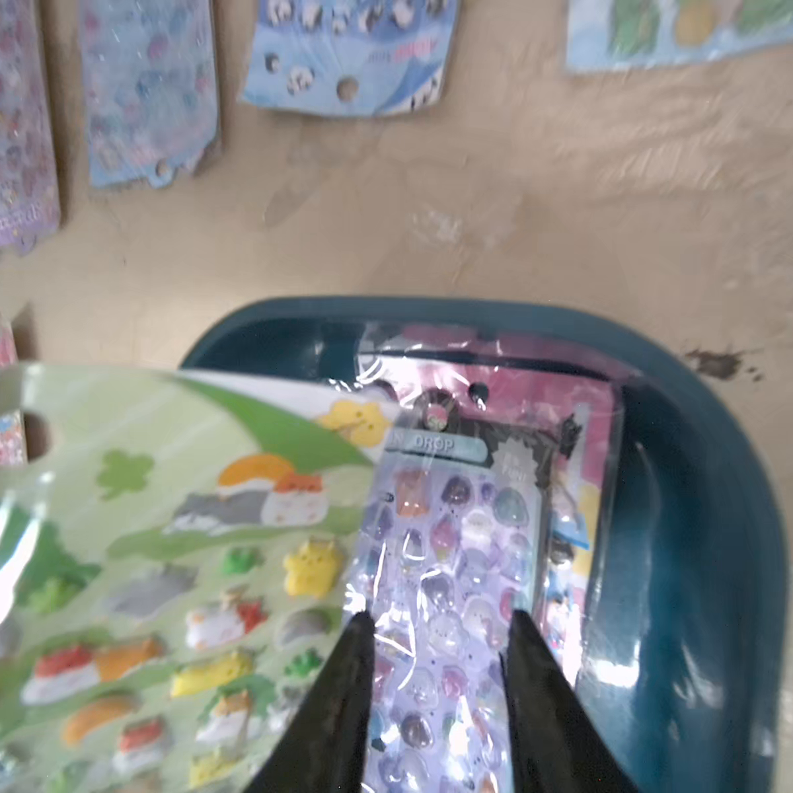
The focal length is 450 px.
Query: How far must the jaws travel forward to reach the level of the lilac sticker sheet located at (x=451, y=549)?
1) 46.3 cm 2) 6.4 cm 3) 23.9 cm 4) 12.3 cm
Result: 2)
Query: How much do the fingers need to go left or right to get in line with the lilac sticker sheet located at (x=451, y=549) (centimeters)?
Result: 0.3 cm right
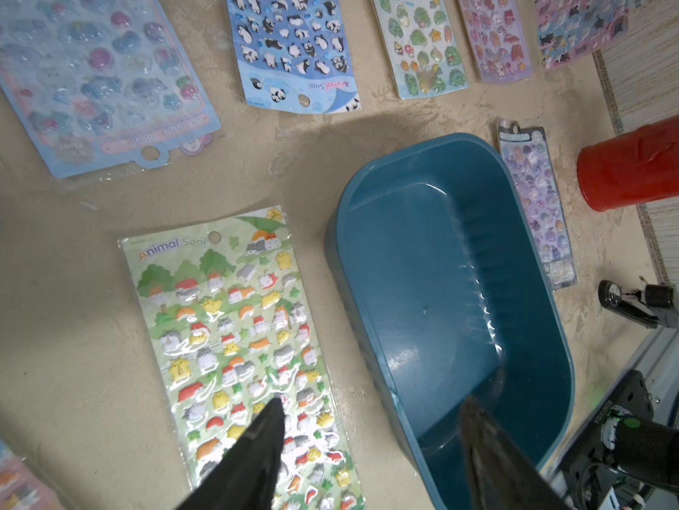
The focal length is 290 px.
Query: How far must the jaws travel forward to reach the level of the red cup located at (x=641, y=163)?
1) 27.9 cm 2) 115.4 cm 3) 56.7 cm 4) 13.7 cm
Result: 1)
Query: How much do the fingers need to go left or right to get in line with the red cup located at (x=641, y=163)?
1) 31.6 cm left 2) 31.6 cm right
Result: 2)
